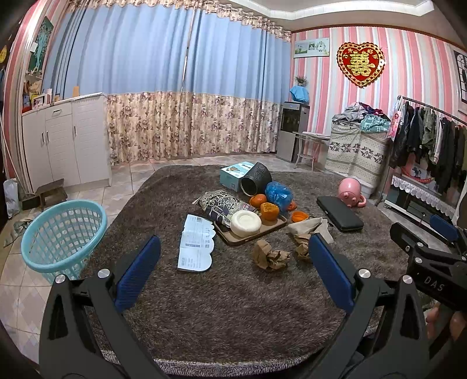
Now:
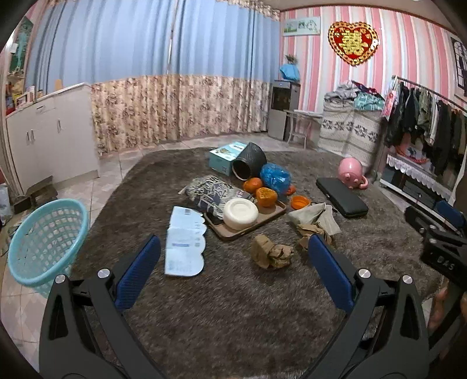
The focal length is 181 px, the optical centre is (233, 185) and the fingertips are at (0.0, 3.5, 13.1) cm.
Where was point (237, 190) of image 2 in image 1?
[244, 204]
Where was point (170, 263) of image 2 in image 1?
[182, 260]
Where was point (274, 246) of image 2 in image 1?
[272, 249]
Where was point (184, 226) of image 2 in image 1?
[196, 230]
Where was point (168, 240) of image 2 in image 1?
[182, 241]
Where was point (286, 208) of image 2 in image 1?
[287, 221]
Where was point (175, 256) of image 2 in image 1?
[187, 254]
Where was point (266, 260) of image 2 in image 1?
[265, 262]
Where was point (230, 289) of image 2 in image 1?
[233, 284]
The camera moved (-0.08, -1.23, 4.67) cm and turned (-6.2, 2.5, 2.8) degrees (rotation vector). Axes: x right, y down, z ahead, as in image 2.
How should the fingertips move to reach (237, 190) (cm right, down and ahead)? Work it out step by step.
Same point in image 1: (244, 204)
Lens distortion: small
Corrected for the turn = (244, 204) rotated by (6.2, -2.5, -2.8) degrees = (236, 184)
Disparity in y = 184 - 190 = -6 px, too small to triangulate
Depth: about 36.0 cm
Right of the camera = (x - centre x) * depth / focal length = (237 - 233) * 36.0 / 181 = 0.8 cm
Down from the camera = (y - centre y) * depth / focal length = (190 - 185) * 36.0 / 181 = 1.0 cm
Offset = (right, down, depth) - fingertips = (0.8, 1.0, 36.0) - (0.0, 3.5, 13.1) = (0.8, -2.5, 22.9) cm
Would closing now pinch that exact spot? no
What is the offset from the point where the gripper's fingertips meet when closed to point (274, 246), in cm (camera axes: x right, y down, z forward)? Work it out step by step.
Same point in image 1: (272, 249)
Lens distortion: small
Corrected for the turn = (272, 249) rotated by (6.2, -2.5, -2.8) degrees = (265, 226)
Disparity in y = 226 - 246 = -20 px
Pixels from centre = 226 - 185 = 41 px
Depth = (focal length * move down - pixels from centre * move ahead) / disparity = (181 * (-1.23) - 41 * 4.67) / (-20) = (-222.63 - 191.47) / (-20) = -414.1 / (-20) = 20.7 cm
Right of the camera: about 5.1 cm
Down from the camera: about 7.4 cm
Offset = (right, down, depth) - fingertips = (5.1, 7.4, 20.7) - (0.0, 3.5, 13.1) = (5.1, 3.9, 7.6) cm
Would closing now pinch that exact spot? no
